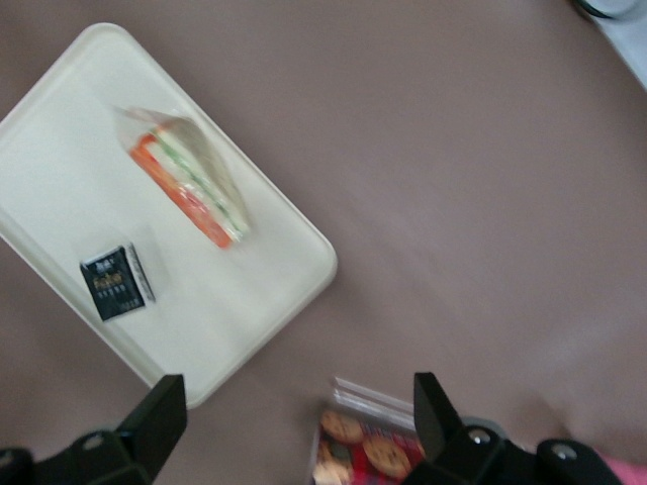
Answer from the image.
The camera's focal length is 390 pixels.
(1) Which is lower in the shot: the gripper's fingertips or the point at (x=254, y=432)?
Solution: the point at (x=254, y=432)
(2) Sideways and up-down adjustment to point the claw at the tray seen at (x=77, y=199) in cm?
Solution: left 28.0, up 6.6
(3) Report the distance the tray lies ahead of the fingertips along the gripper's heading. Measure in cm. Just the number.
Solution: 29.8
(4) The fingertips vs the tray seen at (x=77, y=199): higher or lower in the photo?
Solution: lower
